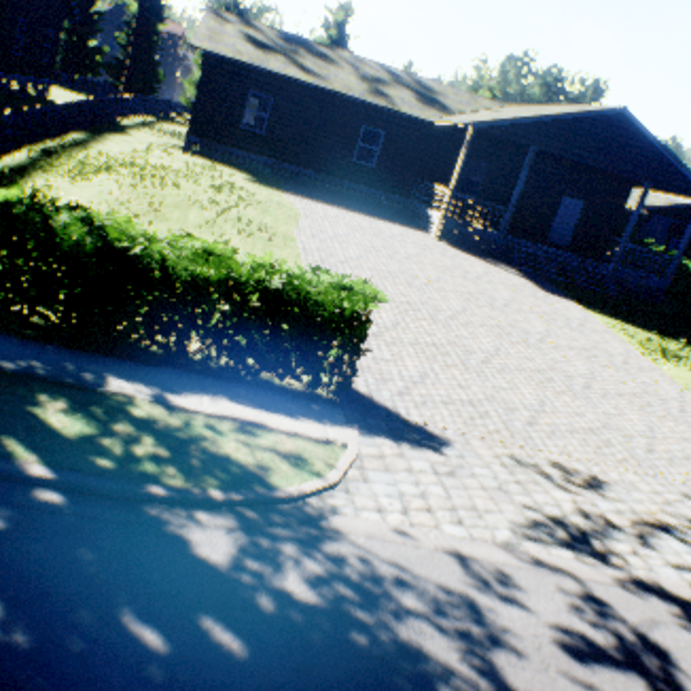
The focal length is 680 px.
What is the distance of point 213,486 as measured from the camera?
282 inches

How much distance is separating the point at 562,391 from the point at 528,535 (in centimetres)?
668

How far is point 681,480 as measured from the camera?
12352mm

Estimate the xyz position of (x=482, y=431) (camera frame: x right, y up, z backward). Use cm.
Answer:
(225, -139, -1149)

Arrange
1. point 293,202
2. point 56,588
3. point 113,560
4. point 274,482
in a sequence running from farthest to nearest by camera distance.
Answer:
point 293,202 → point 274,482 → point 113,560 → point 56,588

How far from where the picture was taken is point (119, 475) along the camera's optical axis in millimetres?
6805

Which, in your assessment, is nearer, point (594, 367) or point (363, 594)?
point (363, 594)

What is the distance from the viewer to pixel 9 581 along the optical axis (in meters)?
5.22

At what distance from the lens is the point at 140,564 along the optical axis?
5877 millimetres

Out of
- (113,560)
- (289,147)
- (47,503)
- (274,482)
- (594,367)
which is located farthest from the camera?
(289,147)

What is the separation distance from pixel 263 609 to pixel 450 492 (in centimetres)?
370

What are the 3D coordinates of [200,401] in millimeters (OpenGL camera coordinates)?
(-1943, -719, -8992)

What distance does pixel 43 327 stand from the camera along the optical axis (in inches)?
380

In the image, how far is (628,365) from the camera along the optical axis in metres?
18.1

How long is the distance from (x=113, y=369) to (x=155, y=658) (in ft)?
15.9

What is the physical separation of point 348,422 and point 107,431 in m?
3.58

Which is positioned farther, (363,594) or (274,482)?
(274,482)

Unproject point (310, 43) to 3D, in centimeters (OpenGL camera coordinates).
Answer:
(-170, 1443, -3133)

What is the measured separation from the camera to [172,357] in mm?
9869

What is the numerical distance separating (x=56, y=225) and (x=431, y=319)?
9.41m

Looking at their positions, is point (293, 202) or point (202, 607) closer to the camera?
point (202, 607)

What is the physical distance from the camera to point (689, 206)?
38415 millimetres

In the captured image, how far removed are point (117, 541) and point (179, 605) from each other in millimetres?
906
